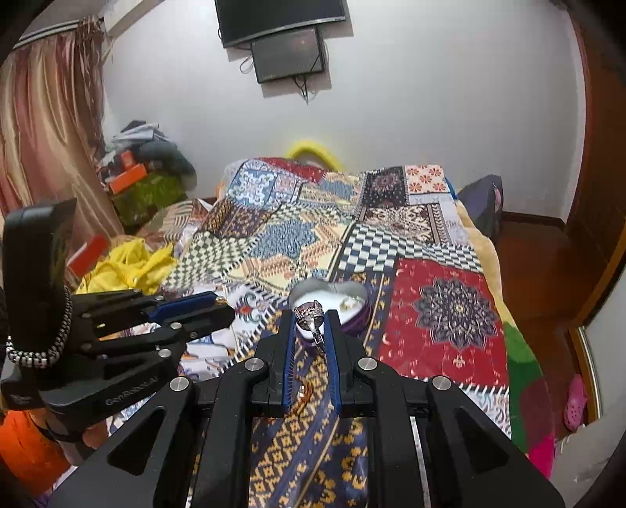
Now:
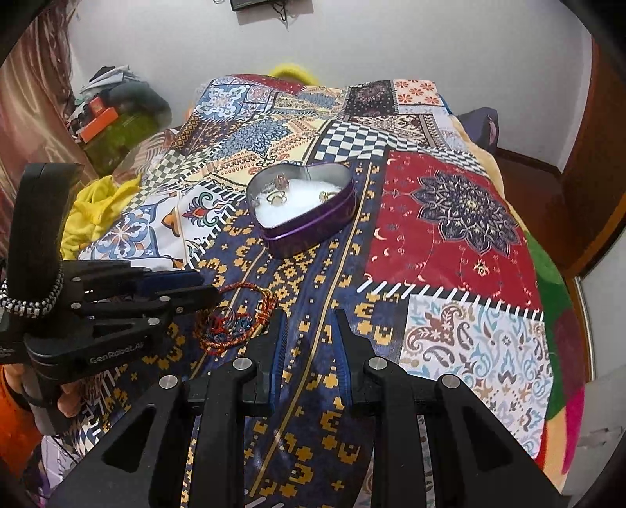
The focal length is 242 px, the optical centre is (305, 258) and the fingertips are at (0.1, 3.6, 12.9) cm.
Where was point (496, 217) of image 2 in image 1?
[479, 315]
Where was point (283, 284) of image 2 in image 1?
[316, 376]
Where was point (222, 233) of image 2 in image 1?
[266, 330]
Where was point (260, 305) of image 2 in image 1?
[301, 389]
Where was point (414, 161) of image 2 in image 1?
[418, 269]
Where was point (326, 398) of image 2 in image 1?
[345, 449]
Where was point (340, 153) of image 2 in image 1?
[359, 263]
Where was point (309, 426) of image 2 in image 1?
[333, 466]
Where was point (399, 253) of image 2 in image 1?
[399, 354]
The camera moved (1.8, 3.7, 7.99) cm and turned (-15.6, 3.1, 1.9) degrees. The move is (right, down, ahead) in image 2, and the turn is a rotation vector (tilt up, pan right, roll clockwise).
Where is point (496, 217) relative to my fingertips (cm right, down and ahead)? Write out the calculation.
Same point in image 1: (479, 315)
Lens distortion: too large to triangulate
Depth: about 17.9 cm
Right of the camera: about 18.7 cm
Down from the camera: about -4.0 cm
Offset = (right, down, depth) - fingertips = (18.7, -4.0, 17.9) - (0.1, 3.6, 12.9) = (18.6, -7.6, 5.0) cm
If I closed now, would that point be between the fingertips? no
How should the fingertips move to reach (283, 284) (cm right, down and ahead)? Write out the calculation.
Same point in image 1: (316, 376)
Lens distortion: too large to triangulate
Depth: about 18.0 cm
Right of the camera = (x - centre x) * depth / focal length = (283 - 305) * 18.0 / 242 = -1.6 cm
Down from the camera = (y - centre y) * depth / focal length = (284 - 258) * 18.0 / 242 = 1.9 cm
Offset = (right, down, depth) - fingertips = (-1.6, 1.9, 18.0) - (0.1, 3.6, 12.9) = (-1.7, -1.7, 5.1) cm
If I closed now, would that point be between the fingertips? no
